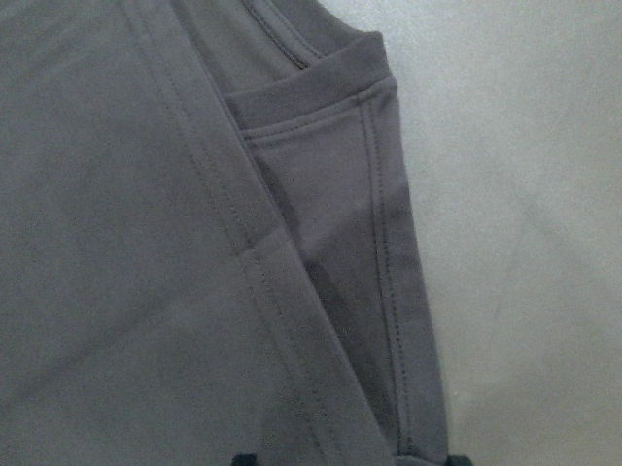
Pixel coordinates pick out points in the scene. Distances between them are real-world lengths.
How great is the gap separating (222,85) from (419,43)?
7.8 centimetres

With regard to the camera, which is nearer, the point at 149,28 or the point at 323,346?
the point at 323,346

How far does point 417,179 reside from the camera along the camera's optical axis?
16.3cm

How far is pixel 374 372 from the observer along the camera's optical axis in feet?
0.51

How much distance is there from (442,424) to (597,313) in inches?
2.49

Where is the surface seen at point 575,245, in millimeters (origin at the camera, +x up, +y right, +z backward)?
(-5, 89, -152)

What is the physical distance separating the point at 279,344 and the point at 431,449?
62 mm

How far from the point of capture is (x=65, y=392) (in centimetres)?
17.2

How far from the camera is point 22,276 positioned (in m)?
0.18

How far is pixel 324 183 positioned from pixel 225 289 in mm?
54

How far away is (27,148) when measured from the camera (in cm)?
18.9

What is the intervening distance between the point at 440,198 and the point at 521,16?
0.07 meters

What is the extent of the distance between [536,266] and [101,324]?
161 mm

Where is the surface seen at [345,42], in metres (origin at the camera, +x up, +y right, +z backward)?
(0.073, 0.013, -0.173)

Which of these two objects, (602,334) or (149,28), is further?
(149,28)

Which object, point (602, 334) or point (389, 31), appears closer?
point (602, 334)

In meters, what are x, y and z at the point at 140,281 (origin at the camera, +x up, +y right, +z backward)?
(-0.019, -0.066, -0.172)

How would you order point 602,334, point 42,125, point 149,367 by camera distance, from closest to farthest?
point 602,334, point 149,367, point 42,125

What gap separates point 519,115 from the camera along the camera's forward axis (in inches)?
6.32

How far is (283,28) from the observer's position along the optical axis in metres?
0.18

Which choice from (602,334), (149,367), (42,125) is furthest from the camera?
(42,125)

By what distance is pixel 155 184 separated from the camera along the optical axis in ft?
0.58

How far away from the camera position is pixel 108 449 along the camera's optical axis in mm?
166
